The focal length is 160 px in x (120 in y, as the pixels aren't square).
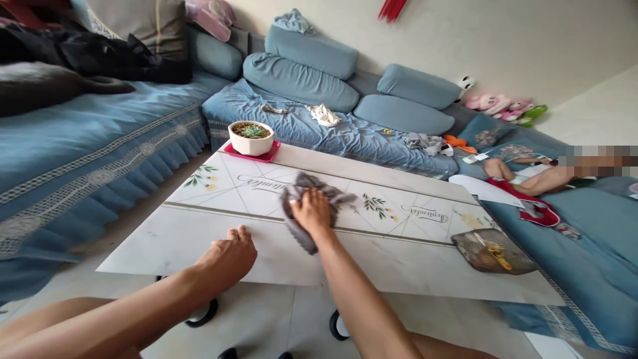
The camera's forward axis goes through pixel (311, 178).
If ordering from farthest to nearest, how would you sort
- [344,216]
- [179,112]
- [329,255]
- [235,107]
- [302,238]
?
[235,107] > [179,112] > [344,216] > [302,238] > [329,255]

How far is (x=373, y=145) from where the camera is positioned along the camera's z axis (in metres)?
1.031

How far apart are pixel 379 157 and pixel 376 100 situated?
27.12 inches

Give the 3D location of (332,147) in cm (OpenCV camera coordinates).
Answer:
(13.6, -26.3, 99.3)

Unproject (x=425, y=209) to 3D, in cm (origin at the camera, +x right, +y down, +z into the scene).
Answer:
(46.3, 16.7, 63.2)

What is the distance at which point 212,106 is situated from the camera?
0.865m

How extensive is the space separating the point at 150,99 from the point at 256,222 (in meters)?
0.912

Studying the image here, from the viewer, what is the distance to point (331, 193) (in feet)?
1.729

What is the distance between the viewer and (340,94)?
1179mm

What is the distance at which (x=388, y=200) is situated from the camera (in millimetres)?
605

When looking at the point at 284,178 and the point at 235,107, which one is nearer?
the point at 284,178

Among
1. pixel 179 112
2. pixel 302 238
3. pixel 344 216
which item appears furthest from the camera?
pixel 179 112

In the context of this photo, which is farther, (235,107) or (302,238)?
(235,107)

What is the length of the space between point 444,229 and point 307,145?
86.2 centimetres

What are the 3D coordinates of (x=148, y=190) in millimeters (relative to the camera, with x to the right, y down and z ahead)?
(-740, 71, 706)

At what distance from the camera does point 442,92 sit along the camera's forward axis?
1.193m

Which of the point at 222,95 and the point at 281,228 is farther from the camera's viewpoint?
the point at 222,95

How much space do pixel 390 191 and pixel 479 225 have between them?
0.436 m

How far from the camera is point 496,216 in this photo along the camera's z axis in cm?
95.0

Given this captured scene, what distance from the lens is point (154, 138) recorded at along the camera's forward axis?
664 mm

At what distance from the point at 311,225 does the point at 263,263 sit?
0.484 ft

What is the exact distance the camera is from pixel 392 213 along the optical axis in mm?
561

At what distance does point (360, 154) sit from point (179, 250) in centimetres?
101.7
